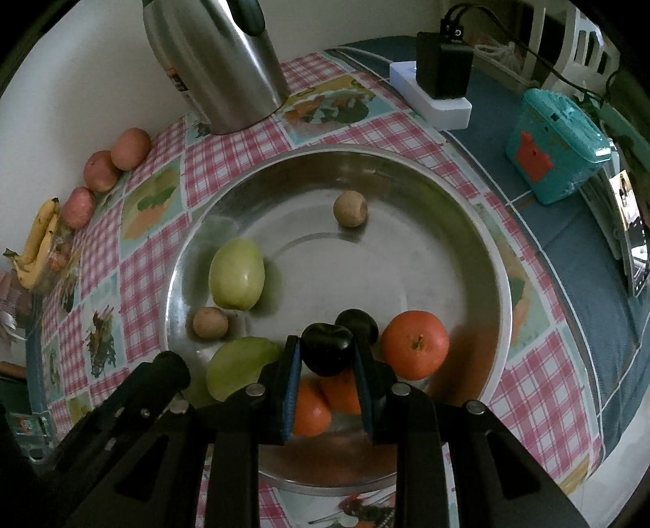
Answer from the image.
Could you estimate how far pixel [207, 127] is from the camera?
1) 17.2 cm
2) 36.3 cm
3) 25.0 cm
3) 25.0 cm

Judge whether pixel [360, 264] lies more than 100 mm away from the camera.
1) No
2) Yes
2) Yes

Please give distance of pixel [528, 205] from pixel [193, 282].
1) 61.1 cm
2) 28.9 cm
2) 28.9 cm

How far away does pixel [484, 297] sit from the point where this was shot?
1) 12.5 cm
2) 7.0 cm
1) 12.5 cm

